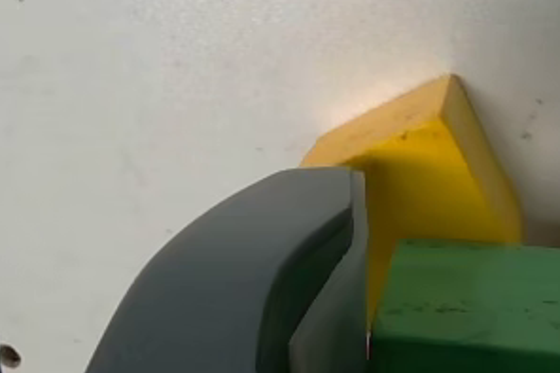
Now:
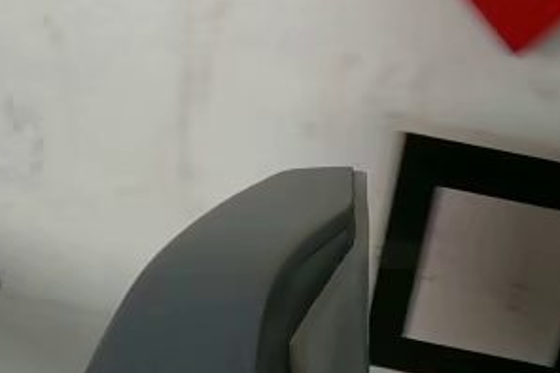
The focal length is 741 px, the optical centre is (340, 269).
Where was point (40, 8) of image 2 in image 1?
out of view
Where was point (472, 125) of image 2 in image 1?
out of view
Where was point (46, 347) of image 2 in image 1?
out of view
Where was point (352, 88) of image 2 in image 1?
out of view
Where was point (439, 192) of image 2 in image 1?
out of view
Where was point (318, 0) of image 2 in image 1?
out of view
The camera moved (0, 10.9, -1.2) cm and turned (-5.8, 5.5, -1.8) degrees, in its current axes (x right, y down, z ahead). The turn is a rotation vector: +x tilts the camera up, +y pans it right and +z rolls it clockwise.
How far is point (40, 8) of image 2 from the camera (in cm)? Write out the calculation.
Match in image 1: out of view, so can't triangulate
Depth: about 25.4 cm
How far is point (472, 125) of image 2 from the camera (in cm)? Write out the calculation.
Match in image 1: out of view, so can't triangulate
Depth: about 25.6 cm
